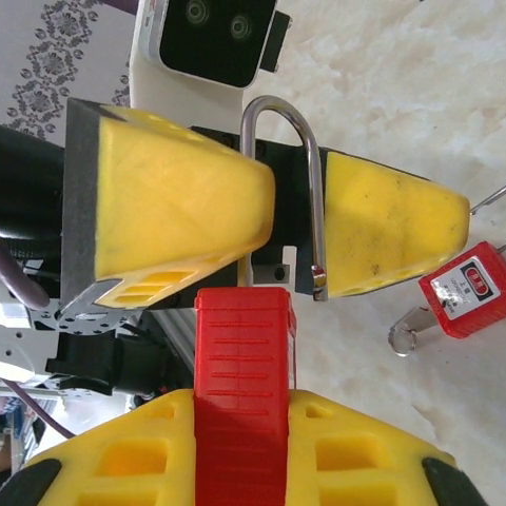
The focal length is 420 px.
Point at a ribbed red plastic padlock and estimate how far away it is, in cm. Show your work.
Pixel: (244, 348)
Opposite edges: (193, 394), (287, 398)
Apparent size = sqrt((287 - 193)^2 + (398 - 394)^2) = 94 px
Real size: about 1.9 cm
Distance from the camera = focal length * real size / apparent size = 420 * 1.9 / 94 = 8.5 cm
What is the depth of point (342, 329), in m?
0.319
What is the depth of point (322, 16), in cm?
45.0
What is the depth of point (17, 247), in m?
0.208
